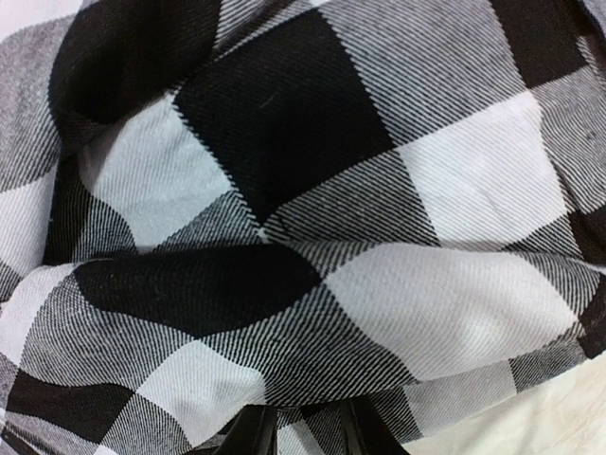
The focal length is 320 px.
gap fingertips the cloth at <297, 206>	0.059 meters
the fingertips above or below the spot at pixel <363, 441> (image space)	above
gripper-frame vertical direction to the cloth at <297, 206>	up
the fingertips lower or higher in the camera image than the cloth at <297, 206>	lower
